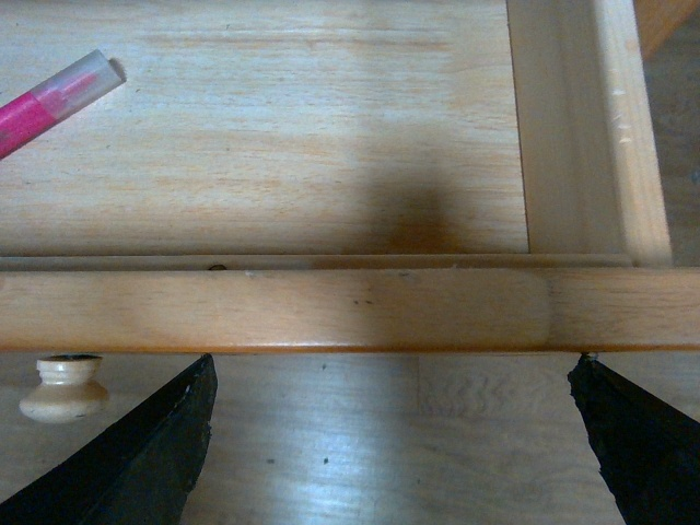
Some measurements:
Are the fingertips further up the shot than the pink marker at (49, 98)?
no
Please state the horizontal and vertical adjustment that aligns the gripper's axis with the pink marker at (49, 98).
left: 15.0 cm; up: 3.7 cm
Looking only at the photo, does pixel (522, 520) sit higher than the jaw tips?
no
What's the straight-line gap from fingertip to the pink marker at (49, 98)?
20.7 cm
